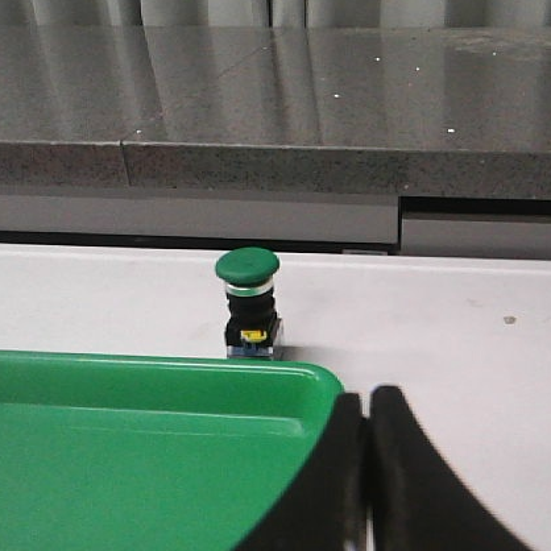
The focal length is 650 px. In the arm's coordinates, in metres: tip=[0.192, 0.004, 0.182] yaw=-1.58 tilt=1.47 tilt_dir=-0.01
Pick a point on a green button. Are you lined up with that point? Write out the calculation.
Green button: pixel (244, 266)
Where the gripper would land if it went straight down: below the image
Gap right in the image ≈ -0.074 m
Gap up in the image ≈ 0.250 m
Image right, in the arm's axes = (cos(yaw), sin(yaw)) = (cos(-1.58), sin(-1.58)) = (-0.009, -1.000)
Image up, in the arm's axes = (-sin(yaw), cos(yaw)) = (1.000, -0.009)
Move = gap right × image right + gap up × image up = -0.074 × (-0.009, -1.000) + 0.250 × (1.000, -0.009) = (0.251, 0.072) m
New position = tip + move = (0.192, 0.004) + (0.251, 0.072) = (0.443, 0.076) m
Length of the move = √(0.251² + 0.072²) = 0.261 m
Lined up (within 0.02 m)? 0.261 ≥ 0.02, so no
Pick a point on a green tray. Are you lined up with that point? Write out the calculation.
Green tray: pixel (104, 473)
Where the gripper would land if it went straight down: below the image
Gap right in the image ≈ -0.141 m
Gap up in the image ≈ 0.167 m
Image right, in the arm's axes = (cos(yaw), sin(yaw)) = (cos(-1.58), sin(-1.58)) = (-0.009, -1.000)
Image up, in the arm's axes = (-sin(yaw), cos(yaw)) = (1.000, -0.009)
Move = gap right × image right + gap up × image up = -0.141 × (-0.009, -1.000) + 0.167 × (1.000, -0.009) = (0.168, 0.139) m
New position = tip + move = (0.192, 0.004) + (0.168, 0.139) = (0.360, 0.143) m
Length of the move = √(0.168² + 0.139²) = 0.218 m
Lined up (within 0.02 m)? 0.218 ≥ 0.02, so no
